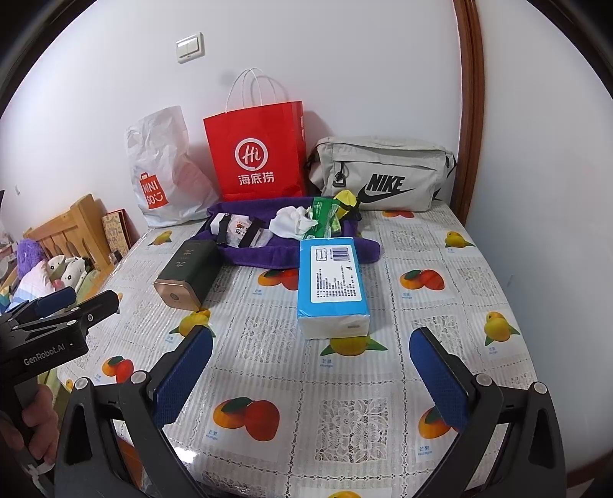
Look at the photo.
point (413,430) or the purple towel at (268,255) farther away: purple towel at (268,255)
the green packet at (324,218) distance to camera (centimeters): 44.5
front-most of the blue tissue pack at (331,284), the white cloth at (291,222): blue tissue pack
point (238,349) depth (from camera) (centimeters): 30.3
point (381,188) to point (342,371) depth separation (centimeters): 25.8
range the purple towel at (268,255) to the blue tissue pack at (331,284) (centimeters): 15.1
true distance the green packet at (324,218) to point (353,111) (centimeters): 35.8
